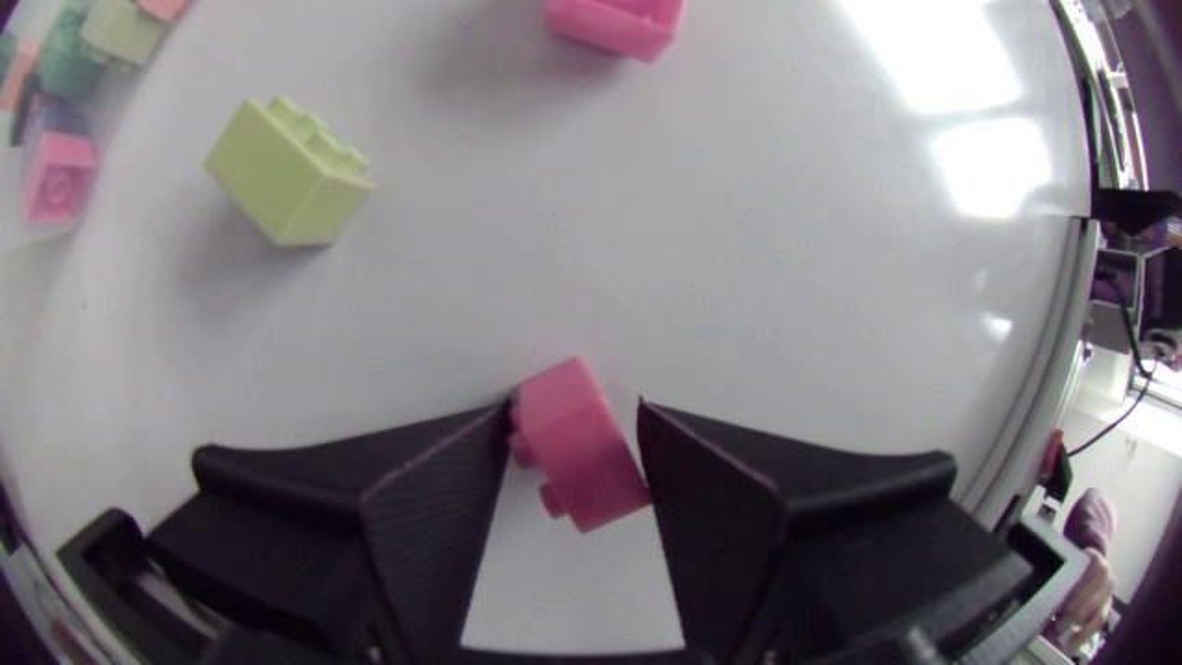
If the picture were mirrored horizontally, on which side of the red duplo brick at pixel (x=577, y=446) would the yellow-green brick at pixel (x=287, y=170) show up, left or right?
right
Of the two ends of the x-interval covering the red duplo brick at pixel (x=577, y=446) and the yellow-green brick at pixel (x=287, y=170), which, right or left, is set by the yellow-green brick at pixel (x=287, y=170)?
left
